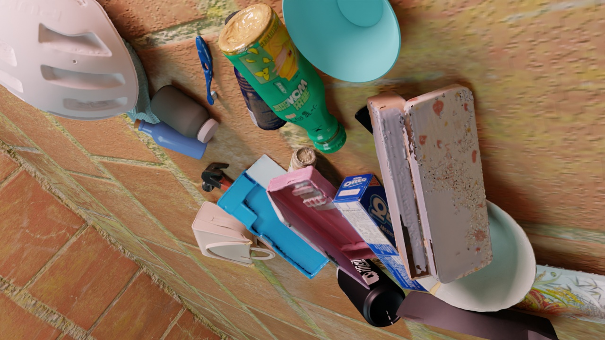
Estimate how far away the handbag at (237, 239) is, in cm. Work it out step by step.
Edges: (201, 204), (274, 257)
True size across the line of sight ≈ 22.5 cm
Apparent size = √((274 − 201)² + (257 − 204)²) = 90 px
Focal length ≈ 430 px
Distance = focal length × true size ÷ apparent size = 430 × 22.5 ÷ 90 = 107.5 cm
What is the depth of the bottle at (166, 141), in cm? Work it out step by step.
Edges: (135, 121), (203, 154)
True size across the line of sight ≈ 13.9 cm
Apparent size = √((203 − 135)² + (154 − 121)²) = 76 px
Distance = focal length × true size ÷ apparent size = 430 × 13.9 ÷ 76 = 78.6 cm
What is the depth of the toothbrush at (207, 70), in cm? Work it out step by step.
Edges: (200, 35), (213, 103)
True size across the line of sight ≈ 10.3 cm
Apparent size = √((213 − 200)² + (103 − 35)²) = 69 px
Distance = focal length × true size ÷ apparent size = 430 × 10.3 ÷ 69 = 64.2 cm
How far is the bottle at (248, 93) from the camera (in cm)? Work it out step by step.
Edges: (225, 18), (273, 130)
True size across the line of sight ≈ 15.3 cm
Apparent size = √((273 − 225)² + (130 − 18)²) = 122 px
Distance = focal length × true size ÷ apparent size = 430 × 15.3 ÷ 122 = 53.9 cm
